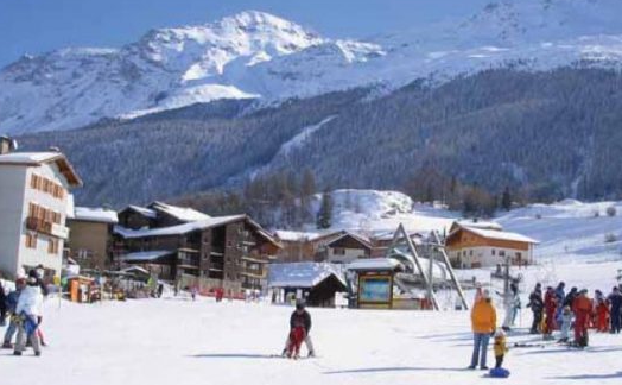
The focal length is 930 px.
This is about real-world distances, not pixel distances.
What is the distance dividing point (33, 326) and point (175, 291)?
48.3m

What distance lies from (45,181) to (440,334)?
3682cm

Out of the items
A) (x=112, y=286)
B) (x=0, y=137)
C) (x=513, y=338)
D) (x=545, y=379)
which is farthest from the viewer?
(x=0, y=137)

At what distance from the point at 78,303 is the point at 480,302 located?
24.1m

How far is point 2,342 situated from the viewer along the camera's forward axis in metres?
19.2

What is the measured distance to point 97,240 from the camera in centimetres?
7546

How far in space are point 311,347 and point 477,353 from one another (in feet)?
11.8

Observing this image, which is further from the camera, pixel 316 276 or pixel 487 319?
pixel 316 276

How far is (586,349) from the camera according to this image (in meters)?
22.3

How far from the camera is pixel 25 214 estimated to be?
178ft

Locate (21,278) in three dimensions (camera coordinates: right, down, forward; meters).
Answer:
(-5.53, 1.65, 17.79)

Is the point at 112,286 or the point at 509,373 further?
the point at 112,286

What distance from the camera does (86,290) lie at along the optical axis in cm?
4090

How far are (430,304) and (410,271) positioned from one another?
13.1 feet

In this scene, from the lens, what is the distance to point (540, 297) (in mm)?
26713

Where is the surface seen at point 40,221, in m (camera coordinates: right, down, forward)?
(-16.18, 1.75, 55.78)

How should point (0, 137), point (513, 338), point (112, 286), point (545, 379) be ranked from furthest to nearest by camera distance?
point (0, 137) > point (112, 286) > point (513, 338) > point (545, 379)

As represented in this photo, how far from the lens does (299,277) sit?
6850 centimetres

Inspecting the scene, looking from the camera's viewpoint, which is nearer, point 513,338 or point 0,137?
point 513,338

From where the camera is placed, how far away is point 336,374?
16486 millimetres

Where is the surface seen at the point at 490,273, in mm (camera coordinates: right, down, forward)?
(14739, 6663, 75973)

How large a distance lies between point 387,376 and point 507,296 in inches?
581

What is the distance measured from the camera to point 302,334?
19435 mm
